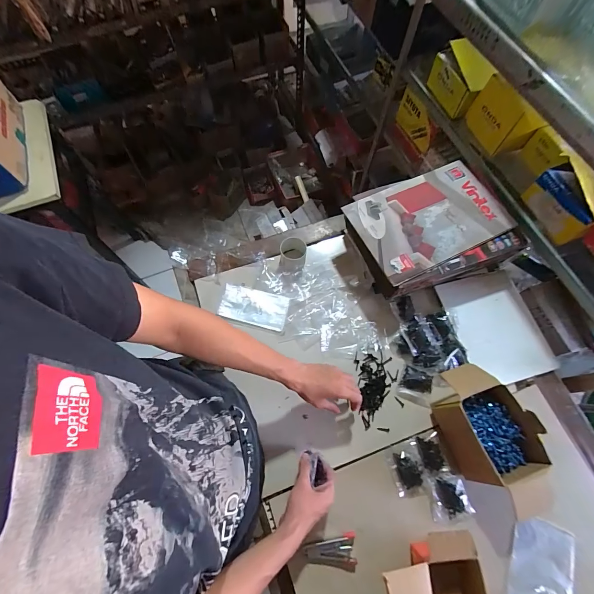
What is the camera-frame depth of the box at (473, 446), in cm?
59.1
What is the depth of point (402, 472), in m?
0.591
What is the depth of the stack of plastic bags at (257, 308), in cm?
71.6
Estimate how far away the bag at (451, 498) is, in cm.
58.3
